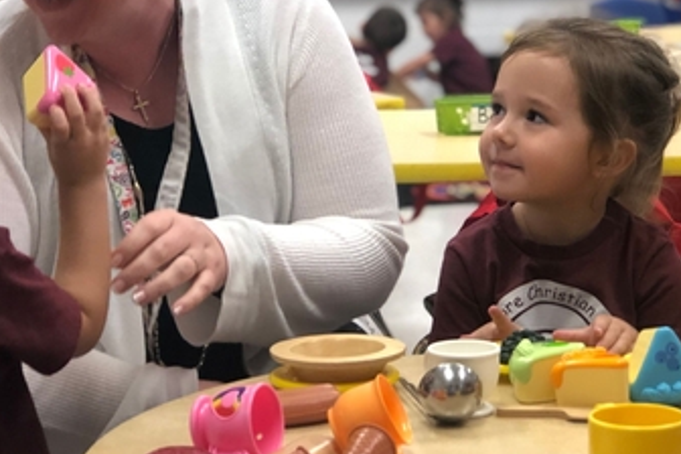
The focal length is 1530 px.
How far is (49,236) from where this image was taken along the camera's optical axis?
5.81 ft

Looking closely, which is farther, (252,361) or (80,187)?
(252,361)

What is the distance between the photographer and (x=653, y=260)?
1.82 metres

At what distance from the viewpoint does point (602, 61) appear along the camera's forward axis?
1.91m

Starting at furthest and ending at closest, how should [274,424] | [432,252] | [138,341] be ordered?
1. [432,252]
2. [138,341]
3. [274,424]

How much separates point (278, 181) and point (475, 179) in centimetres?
92

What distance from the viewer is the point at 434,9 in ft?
21.2

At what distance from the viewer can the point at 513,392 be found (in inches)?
58.5

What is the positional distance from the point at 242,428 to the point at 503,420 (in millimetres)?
257

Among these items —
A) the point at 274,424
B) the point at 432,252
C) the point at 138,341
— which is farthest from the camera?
the point at 432,252

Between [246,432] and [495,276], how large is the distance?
62 cm

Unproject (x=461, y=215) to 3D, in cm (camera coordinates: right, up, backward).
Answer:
(48, 4, -612)

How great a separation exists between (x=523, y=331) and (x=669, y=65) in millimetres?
553

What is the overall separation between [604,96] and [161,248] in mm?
675

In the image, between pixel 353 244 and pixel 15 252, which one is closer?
pixel 15 252

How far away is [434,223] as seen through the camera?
597cm

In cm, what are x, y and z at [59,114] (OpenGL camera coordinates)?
(-26, 10, -142)

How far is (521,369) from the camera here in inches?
56.9

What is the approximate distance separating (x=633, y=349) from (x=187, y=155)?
0.60m

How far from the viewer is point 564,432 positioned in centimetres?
137

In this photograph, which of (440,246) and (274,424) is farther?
(440,246)

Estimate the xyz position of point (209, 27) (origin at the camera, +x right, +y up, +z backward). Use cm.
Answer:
(-16, 24, -185)

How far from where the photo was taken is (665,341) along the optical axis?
55.7 inches
